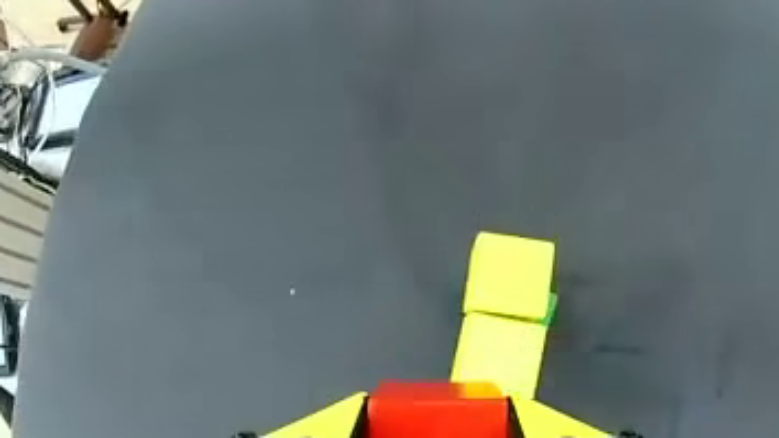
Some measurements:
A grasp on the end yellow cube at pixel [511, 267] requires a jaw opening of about 1.2 in.
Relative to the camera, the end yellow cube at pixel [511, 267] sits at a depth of 6.9 in.
